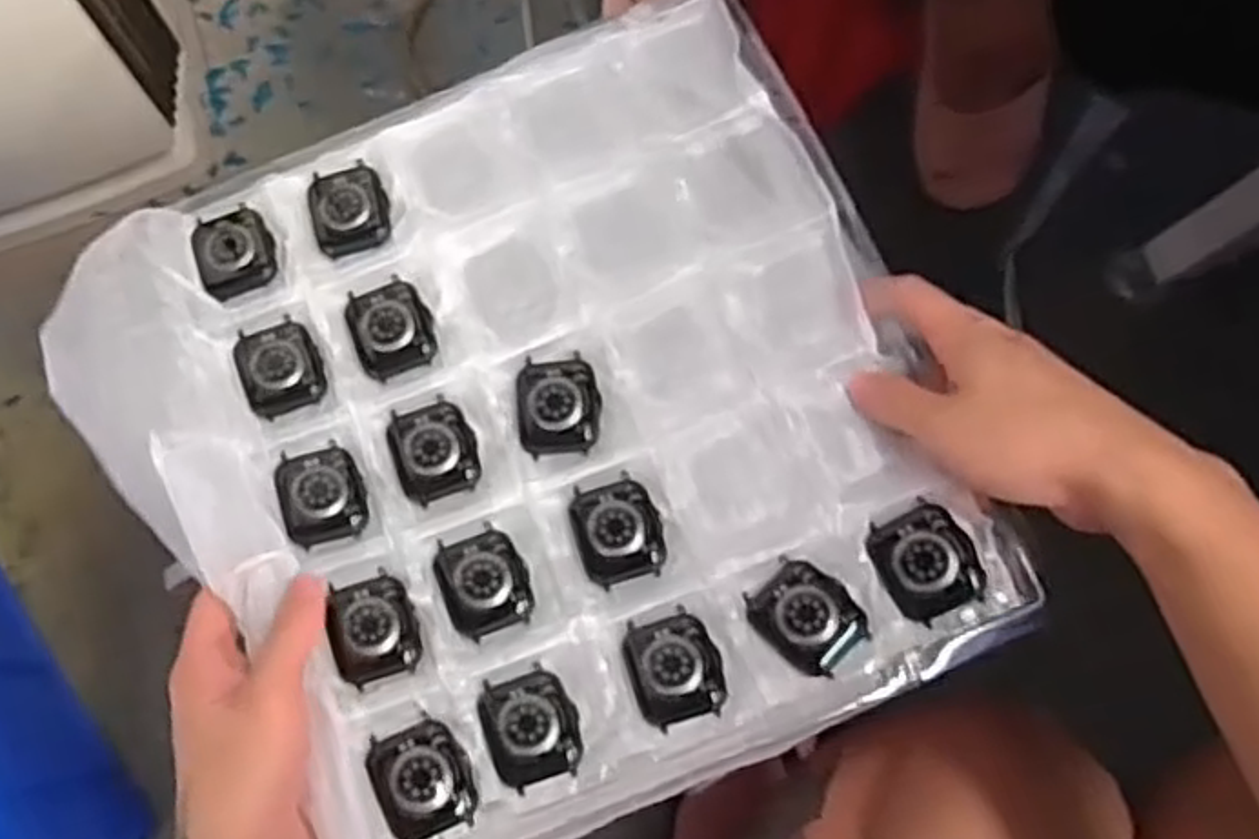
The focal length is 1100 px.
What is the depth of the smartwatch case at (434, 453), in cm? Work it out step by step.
Endpoints: (421, 406), (451, 496)
True size ≈ 4.3 cm
Size in pixels = √((451 - 421)² + (496 - 406)²) = 95 px
Depth = focal length · true size / size in pixels = 1100 · 4.3 / 95 = 49.8 cm
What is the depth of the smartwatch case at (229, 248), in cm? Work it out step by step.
Endpoints: (219, 213), (247, 294)
True size ≈ 4.2 cm
Size in pixels = √((247 - 219)² + (294 - 213)²) = 86 px
Depth = focal length · true size / size in pixels = 1100 · 4.2 / 86 = 53.7 cm
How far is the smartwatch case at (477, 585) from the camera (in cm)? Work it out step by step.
Endpoints: (465, 537), (501, 630)
True size ≈ 4.4 cm
Size in pixels = √((501 - 465)² + (630 - 537)²) = 100 px
Depth = focal length · true size / size in pixels = 1100 · 4.4 / 100 = 48.4 cm
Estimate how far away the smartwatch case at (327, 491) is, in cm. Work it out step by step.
Endpoints: (308, 452), (331, 543)
True size ≈ 4.3 cm
Size in pixels = √((331 - 308)² + (543 - 452)²) = 94 px
Depth = focal length · true size / size in pixels = 1100 · 4.3 / 94 = 50.3 cm
